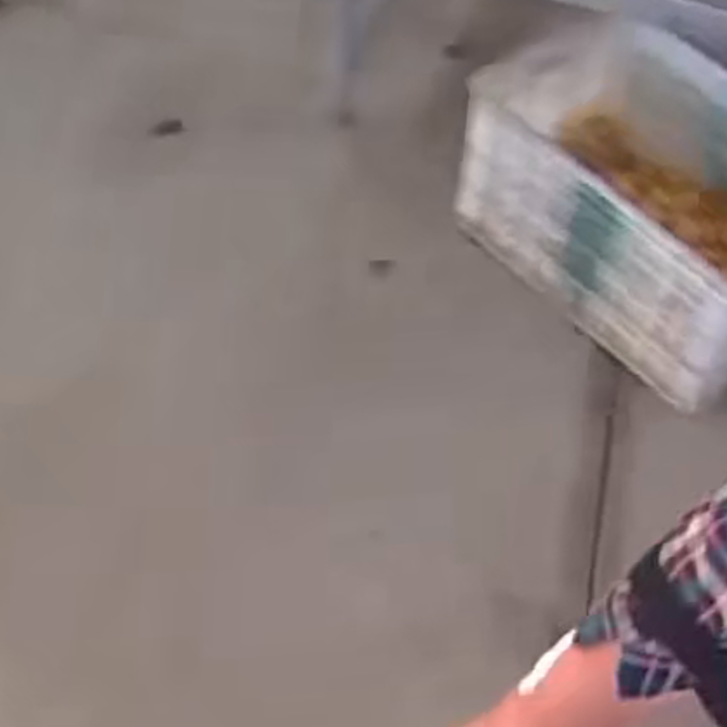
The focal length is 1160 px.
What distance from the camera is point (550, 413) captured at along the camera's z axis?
6.489ft

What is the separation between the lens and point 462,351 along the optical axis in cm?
194.6

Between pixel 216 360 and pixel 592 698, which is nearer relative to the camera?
pixel 592 698

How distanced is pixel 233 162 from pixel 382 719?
98.5 cm

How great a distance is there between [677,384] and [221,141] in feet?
3.011

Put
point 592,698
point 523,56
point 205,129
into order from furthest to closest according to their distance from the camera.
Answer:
point 205,129
point 523,56
point 592,698

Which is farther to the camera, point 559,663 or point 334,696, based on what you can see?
point 334,696

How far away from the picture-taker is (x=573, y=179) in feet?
5.362

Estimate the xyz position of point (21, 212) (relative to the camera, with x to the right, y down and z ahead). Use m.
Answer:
(-0.527, -0.234, 1.819)

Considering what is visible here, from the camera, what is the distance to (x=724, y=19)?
156.9 centimetres

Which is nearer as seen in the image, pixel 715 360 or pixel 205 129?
pixel 715 360

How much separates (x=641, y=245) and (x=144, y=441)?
0.797 meters

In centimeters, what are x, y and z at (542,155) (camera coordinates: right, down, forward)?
(25.6, -29.9, 165.1)

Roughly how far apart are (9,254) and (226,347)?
1.187 ft

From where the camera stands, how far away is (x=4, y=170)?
1.898 m

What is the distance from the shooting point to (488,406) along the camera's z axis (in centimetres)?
196.6

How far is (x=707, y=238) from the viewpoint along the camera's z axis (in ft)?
5.391

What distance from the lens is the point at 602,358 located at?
178.5cm

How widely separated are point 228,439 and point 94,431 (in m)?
0.222

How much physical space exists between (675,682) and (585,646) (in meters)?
0.045

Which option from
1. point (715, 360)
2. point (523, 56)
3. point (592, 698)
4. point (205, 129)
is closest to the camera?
point (592, 698)

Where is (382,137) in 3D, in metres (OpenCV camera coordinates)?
(0.035, -0.417, 2.140)

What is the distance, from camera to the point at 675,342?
1.616m
